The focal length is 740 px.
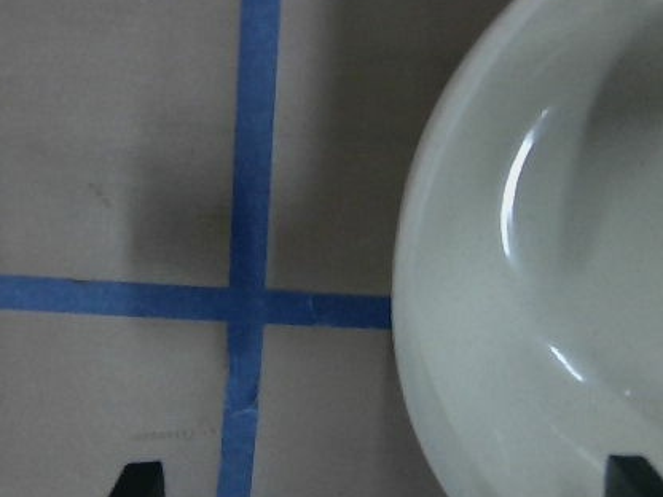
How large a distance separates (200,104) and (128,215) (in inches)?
1.38

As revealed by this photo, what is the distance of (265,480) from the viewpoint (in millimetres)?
218

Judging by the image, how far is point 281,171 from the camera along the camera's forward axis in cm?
19.1

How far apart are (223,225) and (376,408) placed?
0.069m

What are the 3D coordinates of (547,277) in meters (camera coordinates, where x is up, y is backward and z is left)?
(-0.008, -0.205, -0.060)

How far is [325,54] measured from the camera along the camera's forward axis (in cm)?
18.3

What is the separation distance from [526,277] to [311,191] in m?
0.064

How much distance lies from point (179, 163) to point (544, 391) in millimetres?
112

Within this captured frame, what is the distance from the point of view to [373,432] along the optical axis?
0.215 metres

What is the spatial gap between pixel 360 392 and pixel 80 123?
0.346 feet

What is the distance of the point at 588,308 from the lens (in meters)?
0.208

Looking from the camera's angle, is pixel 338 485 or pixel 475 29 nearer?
pixel 475 29

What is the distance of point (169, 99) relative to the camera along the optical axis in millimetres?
184

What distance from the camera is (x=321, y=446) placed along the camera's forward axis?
0.216 m

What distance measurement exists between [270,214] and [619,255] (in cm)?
9.7

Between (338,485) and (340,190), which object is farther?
(338,485)

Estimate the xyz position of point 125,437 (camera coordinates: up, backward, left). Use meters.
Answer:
(-0.053, -0.211, 0.058)

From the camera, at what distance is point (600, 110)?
19.1 centimetres

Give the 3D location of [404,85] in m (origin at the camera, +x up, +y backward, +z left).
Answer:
(0.042, -0.186, -0.018)

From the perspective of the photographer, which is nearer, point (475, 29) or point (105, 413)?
point (475, 29)

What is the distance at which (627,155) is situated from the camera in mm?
196
